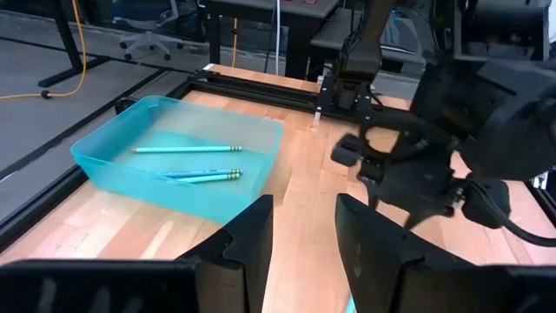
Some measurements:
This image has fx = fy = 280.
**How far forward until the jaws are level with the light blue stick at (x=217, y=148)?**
Approximately 38.6cm.

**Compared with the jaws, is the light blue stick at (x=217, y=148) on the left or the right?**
I'm going with left.

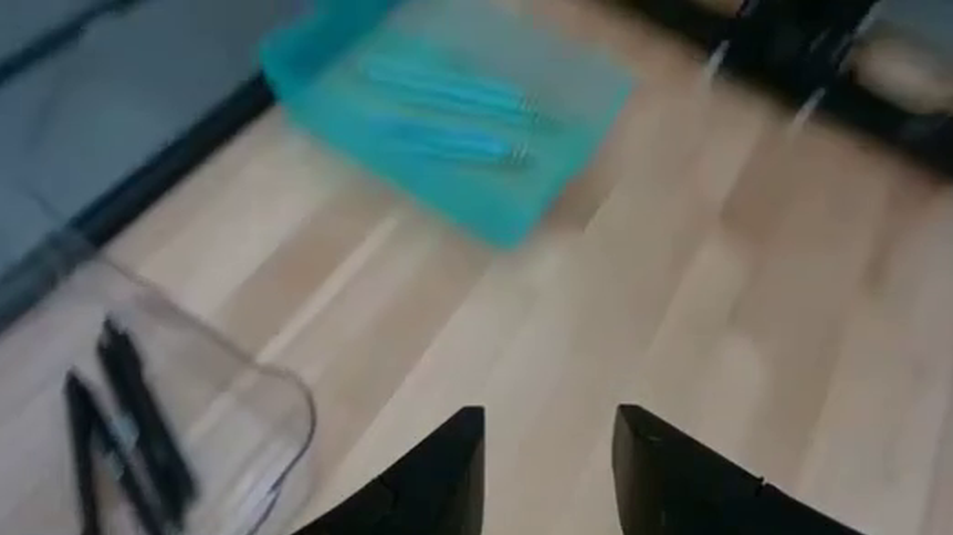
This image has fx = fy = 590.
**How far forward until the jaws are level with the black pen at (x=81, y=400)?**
Approximately 24.6cm.

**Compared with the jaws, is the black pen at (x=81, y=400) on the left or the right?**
I'm going with left.

